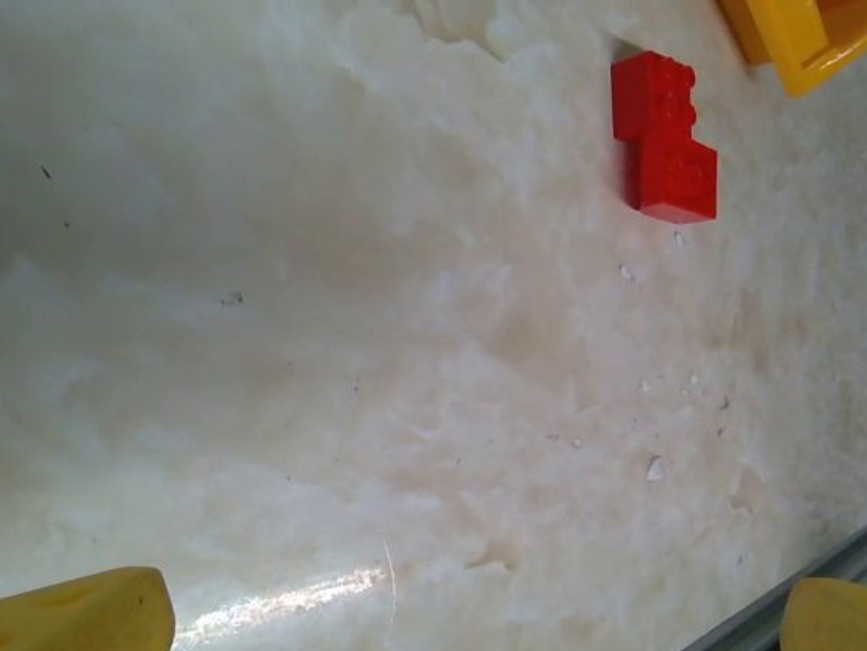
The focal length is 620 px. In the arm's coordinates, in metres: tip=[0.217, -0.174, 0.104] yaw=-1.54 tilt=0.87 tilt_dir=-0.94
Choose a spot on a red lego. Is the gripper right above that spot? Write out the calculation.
Red lego: pixel (669, 169)
Where the gripper would land: (229, 507)
Gap right in the image ≈ 0.175 m
Gap up in the image ≈ 0.123 m
Image right, in the arm's axes = (cos(yaw), sin(yaw)) = (cos(-1.54), sin(-1.54)) = (0.031, -1.000)
Image up, in the arm's axes = (-sin(yaw), cos(yaw)) = (1.000, 0.031)
Move = gap right × image right + gap up × image up = 0.175 × (0.031, -1.000) + 0.123 × (1.000, 0.031) = (0.128, -0.171) m
Goal = tip + move = (0.217, -0.174) + (0.128, -0.171) = (0.345, -0.345) m
Distance to move = √(0.128² + (-0.171)²) = 0.214 m
Lined up (within 0.02 m)? 0.214 ≥ 0.02, so no
